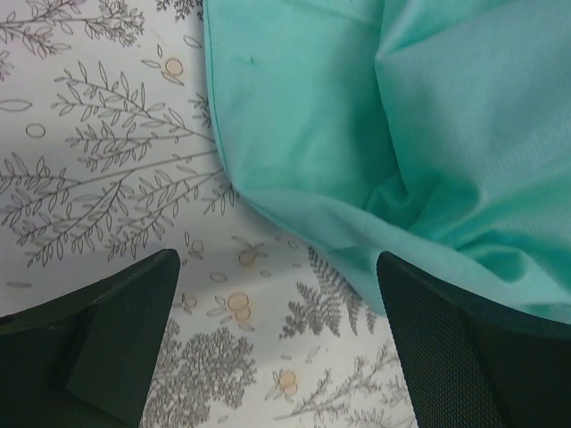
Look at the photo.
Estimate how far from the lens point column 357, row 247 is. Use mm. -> ~168 mm
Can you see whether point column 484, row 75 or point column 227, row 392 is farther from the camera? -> Point column 227, row 392
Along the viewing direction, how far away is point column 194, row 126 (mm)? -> ~162 mm
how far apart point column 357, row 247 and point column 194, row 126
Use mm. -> ~95 mm
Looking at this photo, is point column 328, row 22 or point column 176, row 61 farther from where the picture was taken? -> Point column 328, row 22
